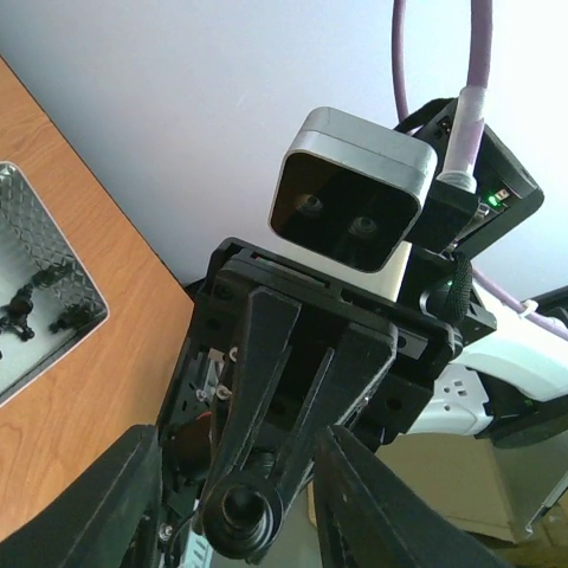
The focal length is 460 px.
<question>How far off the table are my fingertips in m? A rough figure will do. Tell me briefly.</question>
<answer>The tips are 0.28 m up.</answer>
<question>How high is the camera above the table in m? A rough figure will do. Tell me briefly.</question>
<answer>It's 0.33 m up.</answer>
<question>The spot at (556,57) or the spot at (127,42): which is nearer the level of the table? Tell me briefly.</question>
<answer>It's the spot at (127,42).</answer>
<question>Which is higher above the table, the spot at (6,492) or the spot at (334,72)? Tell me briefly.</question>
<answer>The spot at (334,72) is higher.</answer>
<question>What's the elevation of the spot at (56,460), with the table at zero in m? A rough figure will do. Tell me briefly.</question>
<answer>It's 0.00 m up.</answer>
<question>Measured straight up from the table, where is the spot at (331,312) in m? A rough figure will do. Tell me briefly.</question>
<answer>Its height is 0.29 m.</answer>
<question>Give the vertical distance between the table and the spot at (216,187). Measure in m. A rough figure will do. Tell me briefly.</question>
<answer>It's 0.11 m up.</answer>
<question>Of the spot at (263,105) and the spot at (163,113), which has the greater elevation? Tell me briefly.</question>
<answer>It's the spot at (263,105).</answer>
